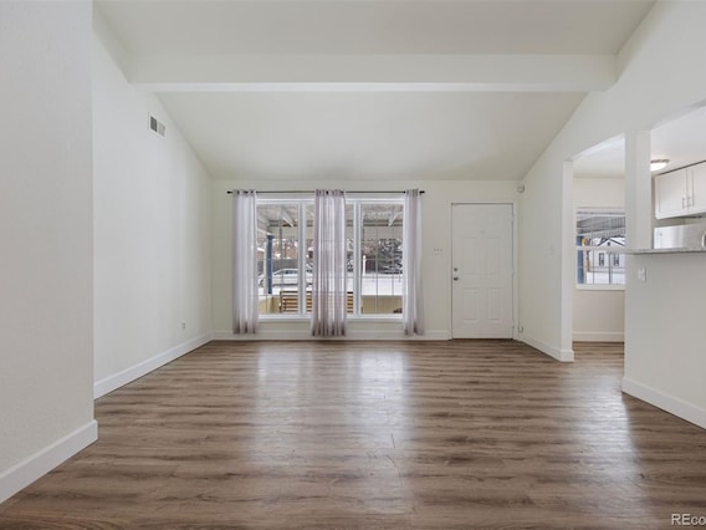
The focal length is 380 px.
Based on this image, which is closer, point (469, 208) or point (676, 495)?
point (676, 495)

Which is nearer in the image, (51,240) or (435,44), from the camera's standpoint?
(51,240)

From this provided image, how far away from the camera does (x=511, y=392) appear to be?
3296 millimetres

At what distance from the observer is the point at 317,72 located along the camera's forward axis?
3.40m

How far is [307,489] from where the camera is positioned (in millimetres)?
1823

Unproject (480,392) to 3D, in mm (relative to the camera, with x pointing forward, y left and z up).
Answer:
(3293, -1120, -1119)

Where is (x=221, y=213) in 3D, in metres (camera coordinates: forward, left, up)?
(5.75, 2.00, 0.79)

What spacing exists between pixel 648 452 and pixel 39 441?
337cm

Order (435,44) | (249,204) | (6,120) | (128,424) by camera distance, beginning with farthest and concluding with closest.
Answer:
(249,204) > (435,44) > (128,424) > (6,120)

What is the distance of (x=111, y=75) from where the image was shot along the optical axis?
3.31m

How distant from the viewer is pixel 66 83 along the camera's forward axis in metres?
2.12

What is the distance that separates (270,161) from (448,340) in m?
3.69

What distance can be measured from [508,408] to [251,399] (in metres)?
2.05

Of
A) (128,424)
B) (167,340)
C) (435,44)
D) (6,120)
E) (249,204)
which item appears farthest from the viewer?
(249,204)

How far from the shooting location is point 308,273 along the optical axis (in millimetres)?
5917

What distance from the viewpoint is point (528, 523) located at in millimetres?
1585

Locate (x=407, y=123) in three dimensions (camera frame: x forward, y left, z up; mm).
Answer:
(4560, -658, 1714)

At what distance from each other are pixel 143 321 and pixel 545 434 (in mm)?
3714

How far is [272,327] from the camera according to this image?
5801 mm

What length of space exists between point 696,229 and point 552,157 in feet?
6.39

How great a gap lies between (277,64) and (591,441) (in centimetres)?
380

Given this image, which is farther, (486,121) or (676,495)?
(486,121)

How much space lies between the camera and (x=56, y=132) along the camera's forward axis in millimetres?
2041
